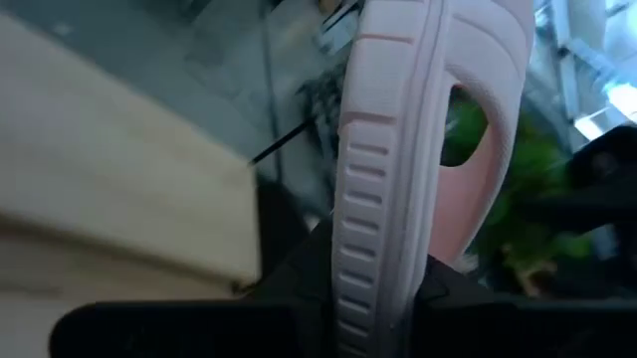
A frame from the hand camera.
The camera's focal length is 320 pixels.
Operator: How much distance separates the camera from the spot at (63, 113)? Tell me briefly.
Robot: Somewhere near 11.6 inches.
Operator: What is the distance between the spot at (544, 154) and the spot at (131, 268), measured point to point? Tell me briefly.
Robot: approx 17.6 inches
Operator: If you measured from the camera, how much farther would the spot at (301, 190) be than the spot at (544, 154)? Tell me briefly.
Robot: 92.2 inches farther.
Operator: Is it the spot at (77, 130) or the spot at (248, 75) that's farther from the camera? Tell me briefly.
Robot: the spot at (248, 75)
Operator: Figure out whether the spot at (131, 268) or the spot at (26, 260) is nearer the camera. Tell me briefly.
Robot: It looks like the spot at (26, 260) is nearer.
